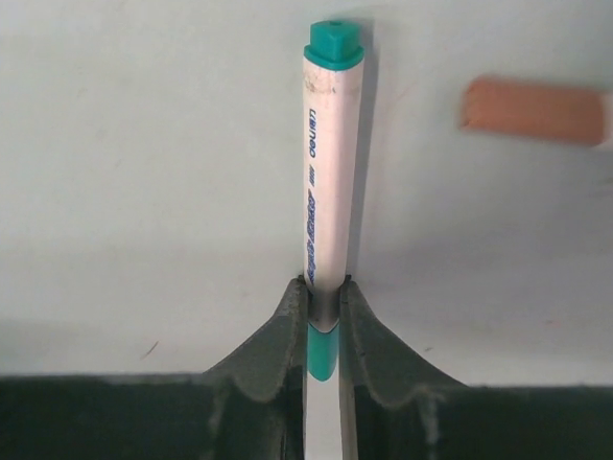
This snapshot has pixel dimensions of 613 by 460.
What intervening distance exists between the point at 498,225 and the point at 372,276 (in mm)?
41

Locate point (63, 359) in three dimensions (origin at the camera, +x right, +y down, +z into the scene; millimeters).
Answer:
(-101, 54, 192)

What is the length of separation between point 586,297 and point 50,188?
6.64 inches

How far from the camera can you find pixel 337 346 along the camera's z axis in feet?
0.292

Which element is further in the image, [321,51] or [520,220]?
[520,220]

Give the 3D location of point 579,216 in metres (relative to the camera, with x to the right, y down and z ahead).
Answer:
(0.076, -0.004, 0.121)

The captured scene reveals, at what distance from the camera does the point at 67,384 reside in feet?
0.112

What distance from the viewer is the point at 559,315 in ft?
0.483

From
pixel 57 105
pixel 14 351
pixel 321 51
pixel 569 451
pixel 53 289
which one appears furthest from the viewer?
pixel 14 351

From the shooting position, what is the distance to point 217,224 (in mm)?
136

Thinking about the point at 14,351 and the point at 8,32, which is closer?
the point at 8,32

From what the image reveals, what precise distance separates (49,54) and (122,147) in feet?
0.086

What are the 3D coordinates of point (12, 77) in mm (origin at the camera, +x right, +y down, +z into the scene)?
(-71, -37, 112)

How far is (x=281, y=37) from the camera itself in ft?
0.326

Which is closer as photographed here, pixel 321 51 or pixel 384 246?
pixel 321 51

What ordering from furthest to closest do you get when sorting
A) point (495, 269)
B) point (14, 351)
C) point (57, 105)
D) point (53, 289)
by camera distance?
point (14, 351) → point (53, 289) → point (495, 269) → point (57, 105)

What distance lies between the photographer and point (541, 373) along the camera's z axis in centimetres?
16.9

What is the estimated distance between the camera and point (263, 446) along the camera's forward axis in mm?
41

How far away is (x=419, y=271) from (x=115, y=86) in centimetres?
9.9

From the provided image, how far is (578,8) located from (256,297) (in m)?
0.120

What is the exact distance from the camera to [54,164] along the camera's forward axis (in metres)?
0.128

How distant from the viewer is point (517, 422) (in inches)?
1.20
